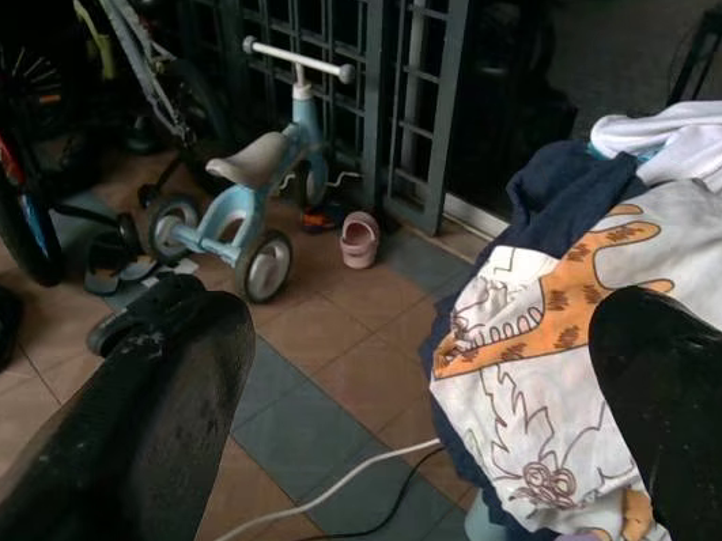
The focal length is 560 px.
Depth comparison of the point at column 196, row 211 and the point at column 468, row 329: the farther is the point at column 196, row 211.
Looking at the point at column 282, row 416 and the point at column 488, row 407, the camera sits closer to the point at column 488, row 407.
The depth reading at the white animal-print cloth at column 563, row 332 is 32.8 centimetres.
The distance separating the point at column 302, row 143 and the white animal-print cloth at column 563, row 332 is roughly 112.6 centimetres.
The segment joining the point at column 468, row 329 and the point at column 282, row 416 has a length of 76.4 centimetres.
